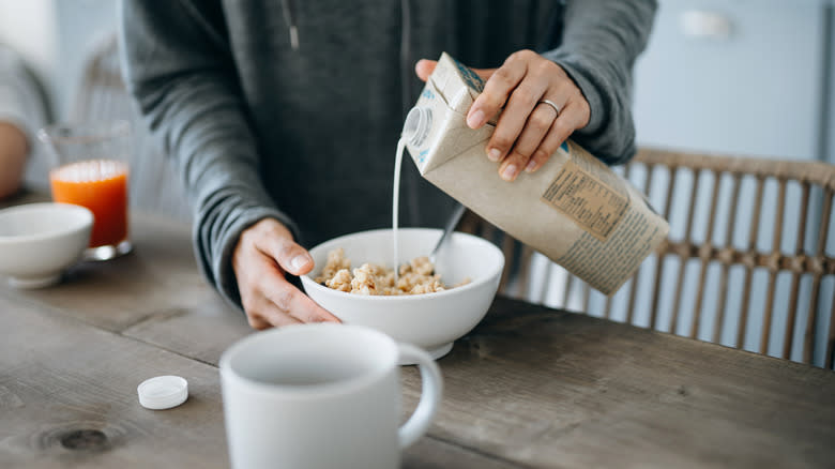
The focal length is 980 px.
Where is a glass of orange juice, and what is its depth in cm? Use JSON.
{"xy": [93, 179], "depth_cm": 101.9}
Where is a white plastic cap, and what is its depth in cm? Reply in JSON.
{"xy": [163, 392], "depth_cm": 69.7}
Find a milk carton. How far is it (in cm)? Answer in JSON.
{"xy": [537, 199], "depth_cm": 71.8}
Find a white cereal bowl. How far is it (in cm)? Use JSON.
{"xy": [415, 309], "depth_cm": 68.3}
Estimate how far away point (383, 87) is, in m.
1.038
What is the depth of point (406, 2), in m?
0.988
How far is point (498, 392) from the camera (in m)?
0.697
